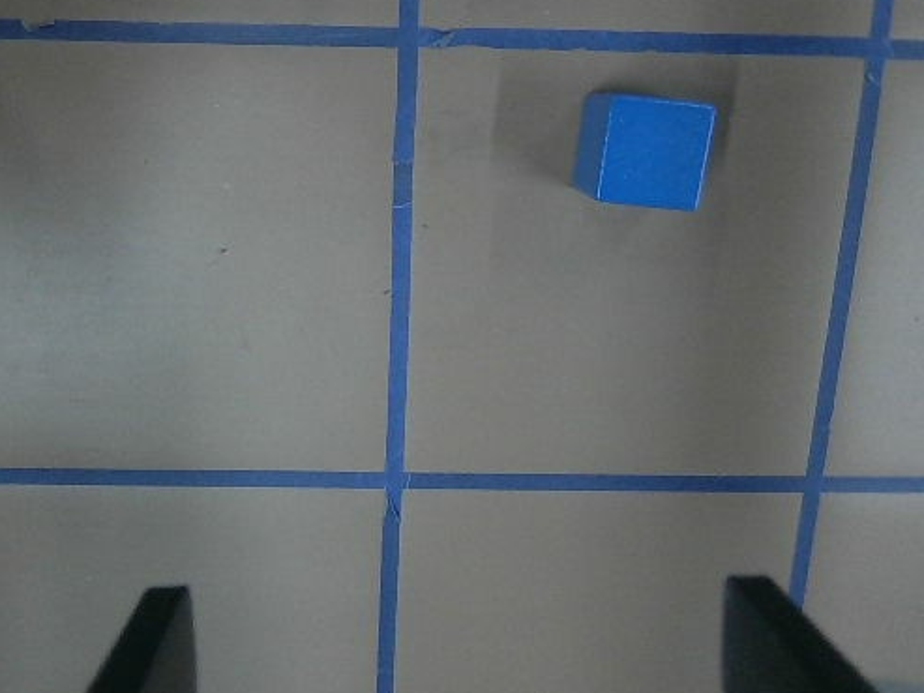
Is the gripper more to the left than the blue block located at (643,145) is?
yes
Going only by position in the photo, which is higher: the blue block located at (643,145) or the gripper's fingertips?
the blue block located at (643,145)
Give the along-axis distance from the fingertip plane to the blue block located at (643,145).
25.3 cm
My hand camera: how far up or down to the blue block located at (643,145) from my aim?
up: 9.5 cm
